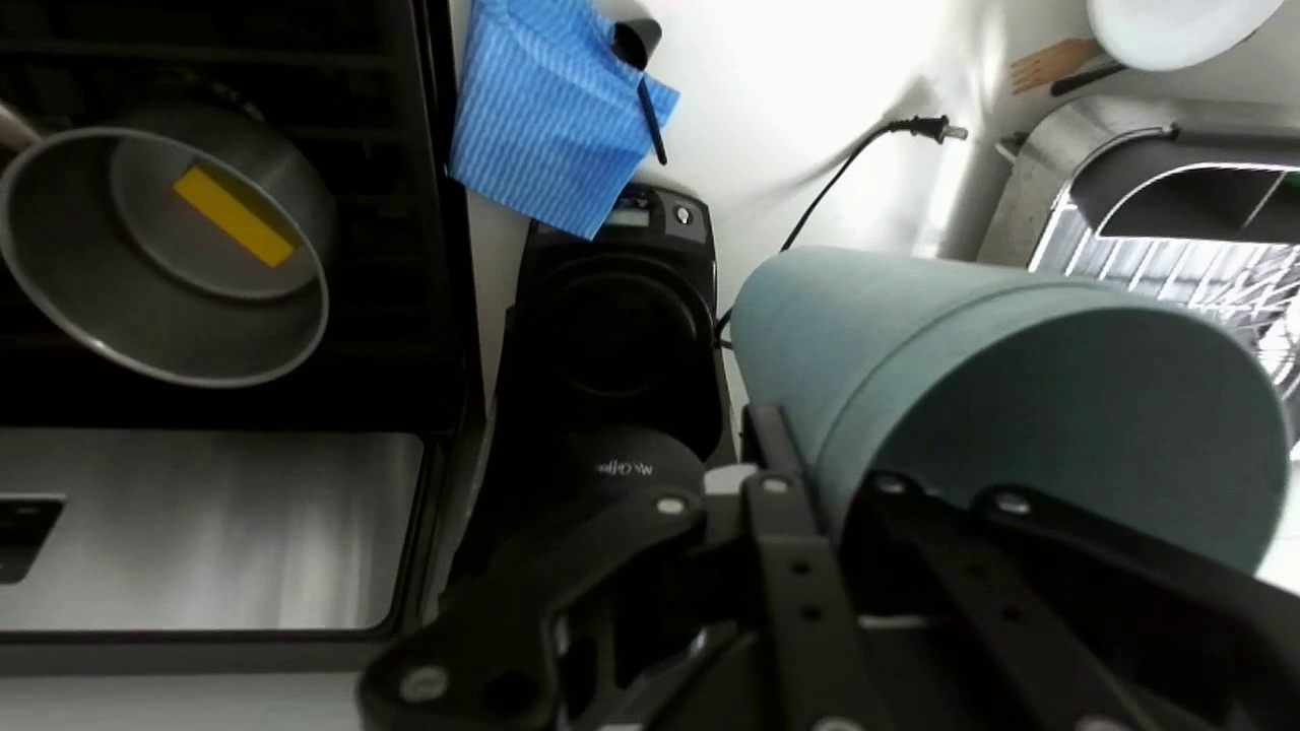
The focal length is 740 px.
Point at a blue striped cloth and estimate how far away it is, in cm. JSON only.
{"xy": [560, 111], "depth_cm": 54.5}
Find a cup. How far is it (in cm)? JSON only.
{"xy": [872, 326], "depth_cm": 14.7}
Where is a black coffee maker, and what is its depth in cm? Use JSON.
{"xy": [614, 335], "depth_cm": 62.6}
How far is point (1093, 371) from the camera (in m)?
0.173
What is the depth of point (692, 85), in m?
0.550
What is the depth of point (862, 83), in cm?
55.5
